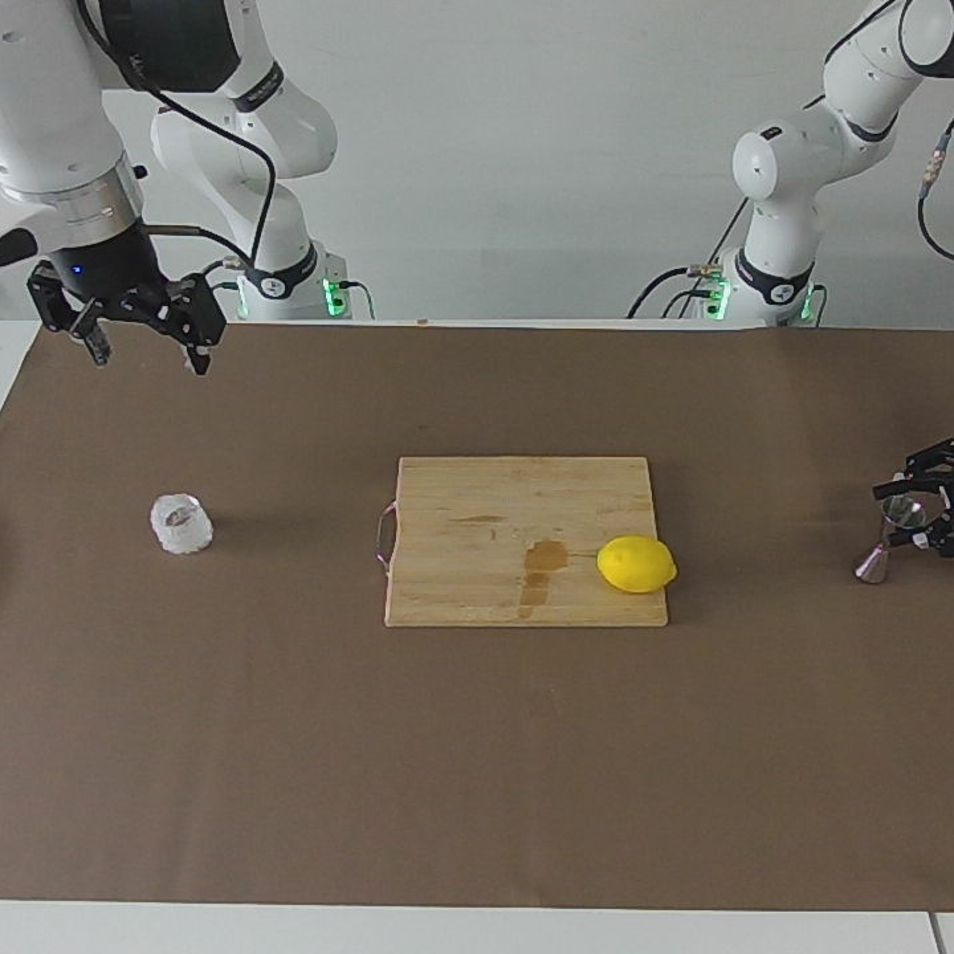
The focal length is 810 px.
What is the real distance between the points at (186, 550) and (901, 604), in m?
0.87
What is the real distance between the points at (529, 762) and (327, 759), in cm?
21.4
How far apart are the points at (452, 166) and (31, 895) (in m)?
1.46
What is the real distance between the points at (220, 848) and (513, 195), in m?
1.42
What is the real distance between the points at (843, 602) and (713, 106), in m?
1.10
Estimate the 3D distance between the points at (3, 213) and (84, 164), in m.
0.07
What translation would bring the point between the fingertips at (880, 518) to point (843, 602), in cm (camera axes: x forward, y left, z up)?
3.9, 2.7, -10.2
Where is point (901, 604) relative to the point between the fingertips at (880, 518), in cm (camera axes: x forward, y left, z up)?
3.9, -4.3, -10.5
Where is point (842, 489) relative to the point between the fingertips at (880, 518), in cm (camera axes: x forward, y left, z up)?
13.7, -1.1, 3.2
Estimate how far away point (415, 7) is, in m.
1.47
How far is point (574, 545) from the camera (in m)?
1.00
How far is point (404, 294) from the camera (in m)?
2.02
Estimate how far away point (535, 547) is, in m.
1.00
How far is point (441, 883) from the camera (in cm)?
79.3
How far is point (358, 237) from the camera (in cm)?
186.2
